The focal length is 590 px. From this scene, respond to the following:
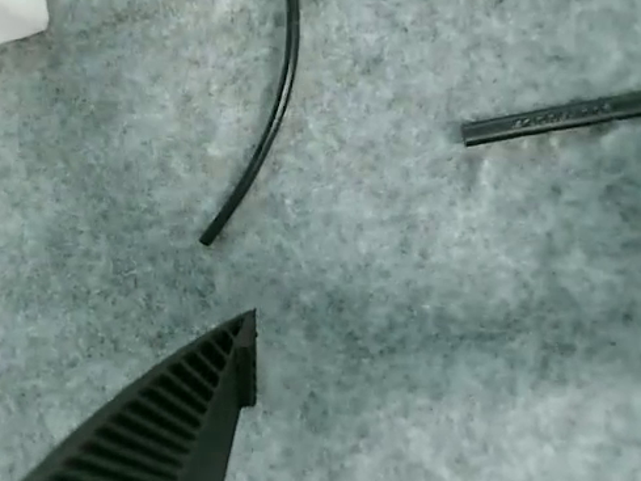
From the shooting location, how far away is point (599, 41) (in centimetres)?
13.4

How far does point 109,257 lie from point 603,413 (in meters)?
0.13

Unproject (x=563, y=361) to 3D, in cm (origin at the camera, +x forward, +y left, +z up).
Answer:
(13.2, -5.2, -2.6)

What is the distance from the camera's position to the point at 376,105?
0.480 feet

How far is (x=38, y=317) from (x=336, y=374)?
0.09 metres

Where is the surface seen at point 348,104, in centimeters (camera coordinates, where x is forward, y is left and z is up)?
(14.8, -0.7, 3.4)

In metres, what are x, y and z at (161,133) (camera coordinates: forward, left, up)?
(0.162, 0.044, 0.030)

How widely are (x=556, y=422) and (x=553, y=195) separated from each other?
4.9 centimetres

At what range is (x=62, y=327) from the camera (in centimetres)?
16.8

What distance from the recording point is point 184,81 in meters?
0.16

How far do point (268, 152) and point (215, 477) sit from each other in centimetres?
8.1

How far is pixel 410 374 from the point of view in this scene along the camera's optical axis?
0.14 m

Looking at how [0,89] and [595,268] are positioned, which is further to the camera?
[0,89]

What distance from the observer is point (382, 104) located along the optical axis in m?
0.15

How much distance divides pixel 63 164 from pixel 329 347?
95 millimetres

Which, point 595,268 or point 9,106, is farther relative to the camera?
point 9,106

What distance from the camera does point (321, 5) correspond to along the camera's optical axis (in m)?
0.15

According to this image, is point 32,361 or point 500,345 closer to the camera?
point 500,345

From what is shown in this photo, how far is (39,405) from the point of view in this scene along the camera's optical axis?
16.9 centimetres

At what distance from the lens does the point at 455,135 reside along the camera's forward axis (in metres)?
0.14
